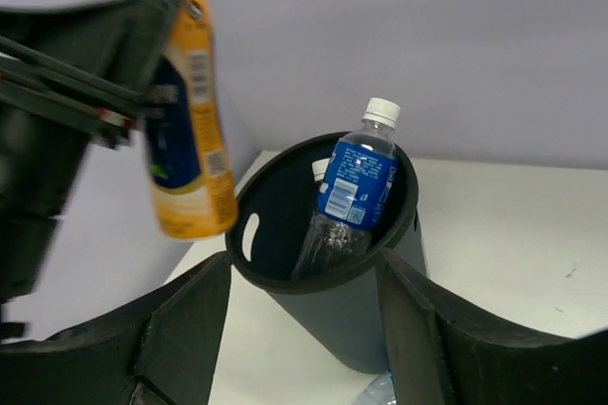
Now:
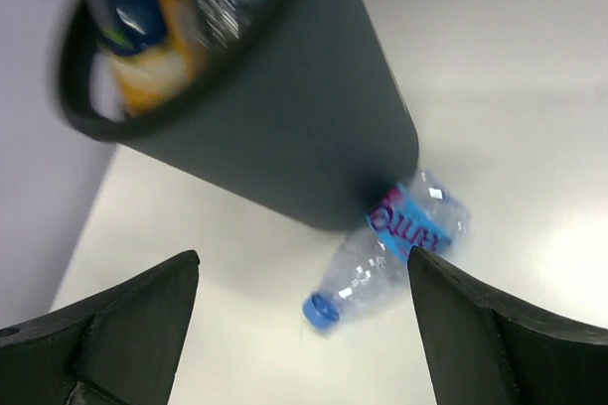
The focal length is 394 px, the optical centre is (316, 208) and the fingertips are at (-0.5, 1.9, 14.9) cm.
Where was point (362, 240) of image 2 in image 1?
[383, 389]
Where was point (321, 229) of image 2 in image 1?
[354, 370]
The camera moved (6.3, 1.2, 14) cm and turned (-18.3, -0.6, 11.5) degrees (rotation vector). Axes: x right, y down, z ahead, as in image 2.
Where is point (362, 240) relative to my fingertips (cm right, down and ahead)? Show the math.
Same point in image 1: (383, 389)
Lens distortion: small
Corrected for the turn = (383, 389) rotated by (18.3, 0.6, -11.5) degrees = (402, 237)
Parallax in x = 402 − 362 = 40 px
Pixels from centre = 402 − 316 = 86 px
Depth = (focal length × move right − pixels from centre × move ahead) ÷ parallax = (394 × 6.3 − 86 × 14) ÷ 40 = (2482.2 − 1204) ÷ 40 = 1278.2 ÷ 40 = 32.0 cm
Right of the camera = (x − centre x) × depth ÷ focal length = (362 − 316) × 32.0 ÷ 394 = 3.7 cm
Down from the camera = (y − centre y) × depth ÷ focal length = (240 − 208) × 32.0 ÷ 394 = 2.6 cm
From the fingertips = (right, down, depth) − fingertips = (3.7, 2.6, 32.0) − (-0.5, 1.9, 14.9) = (4.2, 0.7, 17.1) cm
Is that point where the fingertips would close? no
